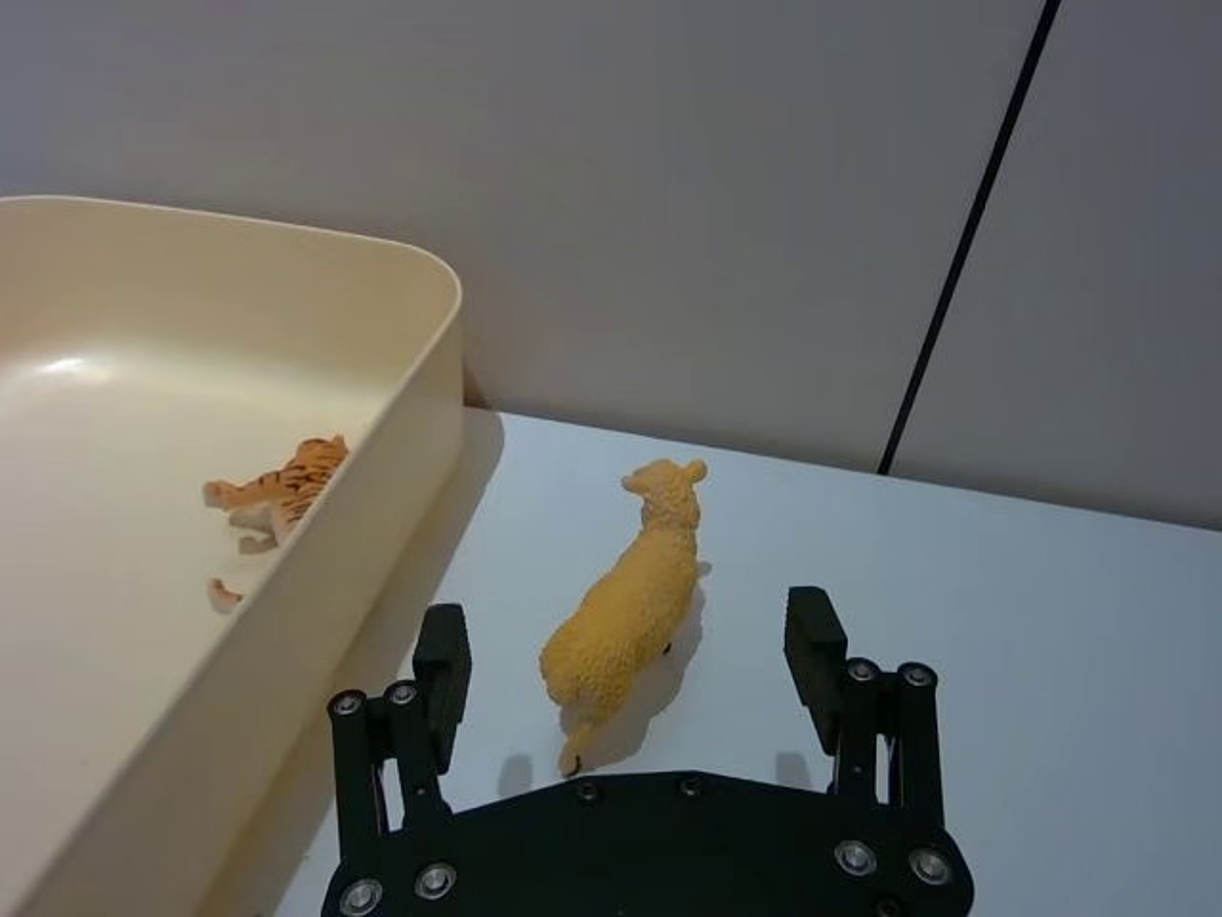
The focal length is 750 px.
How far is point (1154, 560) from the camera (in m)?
0.290
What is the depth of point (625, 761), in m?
0.232
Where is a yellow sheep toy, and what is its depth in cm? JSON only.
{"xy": [640, 575], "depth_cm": 21.5}
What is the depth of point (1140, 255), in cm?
24.5
